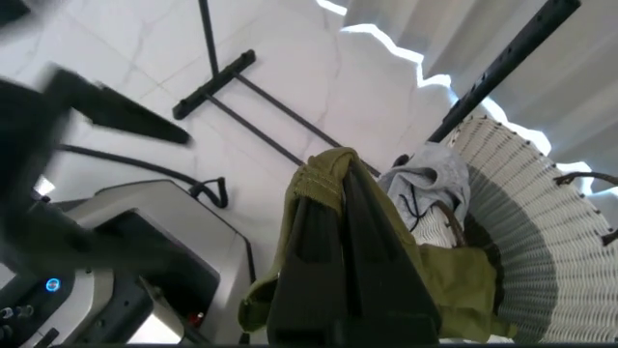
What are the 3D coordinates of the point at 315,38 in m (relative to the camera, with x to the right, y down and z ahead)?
(0.041, -0.598, 1.360)

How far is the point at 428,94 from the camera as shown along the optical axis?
1319 millimetres

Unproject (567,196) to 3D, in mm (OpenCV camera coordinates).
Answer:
(544, 45, 640)

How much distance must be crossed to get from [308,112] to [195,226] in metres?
0.666

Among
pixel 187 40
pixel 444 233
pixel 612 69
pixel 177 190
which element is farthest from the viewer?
pixel 187 40

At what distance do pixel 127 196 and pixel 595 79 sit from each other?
55.72 inches

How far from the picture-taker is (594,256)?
2.011ft

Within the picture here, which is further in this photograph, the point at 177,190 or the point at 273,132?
the point at 273,132

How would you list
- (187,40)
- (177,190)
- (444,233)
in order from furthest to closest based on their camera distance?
1. (187,40)
2. (177,190)
3. (444,233)

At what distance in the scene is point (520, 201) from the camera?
29.31 inches

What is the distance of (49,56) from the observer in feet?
3.668

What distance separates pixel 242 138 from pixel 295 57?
45.2 cm

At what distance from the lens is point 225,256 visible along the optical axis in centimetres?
66.8

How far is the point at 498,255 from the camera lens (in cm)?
85.2

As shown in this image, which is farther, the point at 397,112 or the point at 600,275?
the point at 397,112

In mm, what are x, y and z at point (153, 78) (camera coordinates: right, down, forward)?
(-567, -357, 1151)

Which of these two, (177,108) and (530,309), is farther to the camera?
(177,108)

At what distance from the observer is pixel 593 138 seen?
1098 millimetres

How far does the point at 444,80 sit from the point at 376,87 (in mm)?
313

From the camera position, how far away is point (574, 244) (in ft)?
2.136

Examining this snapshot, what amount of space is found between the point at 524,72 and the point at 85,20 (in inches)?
66.64

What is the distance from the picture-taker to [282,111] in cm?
116.8

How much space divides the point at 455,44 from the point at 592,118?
534 mm
